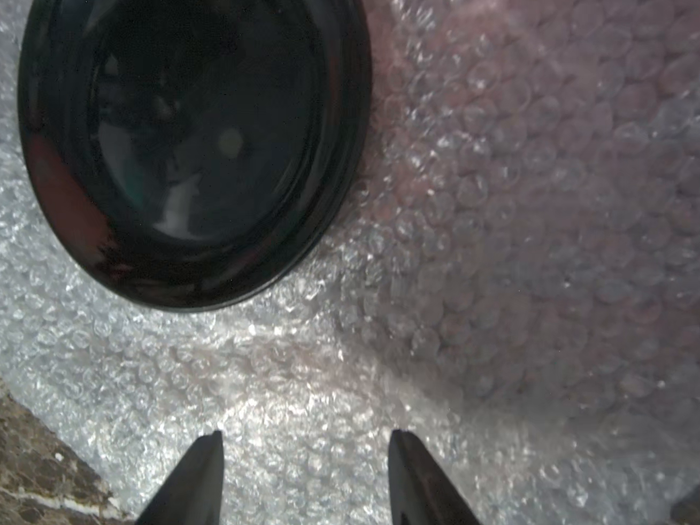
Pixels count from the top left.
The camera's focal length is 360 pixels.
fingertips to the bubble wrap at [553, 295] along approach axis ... 39 millimetres
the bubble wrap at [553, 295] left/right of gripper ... right
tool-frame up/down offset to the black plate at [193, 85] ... up by 79 millimetres
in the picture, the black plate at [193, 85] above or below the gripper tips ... above
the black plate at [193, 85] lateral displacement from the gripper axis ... left by 41 millimetres
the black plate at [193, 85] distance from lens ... 134 millimetres
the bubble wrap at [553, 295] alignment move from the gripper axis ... right by 83 millimetres / up by 22 millimetres
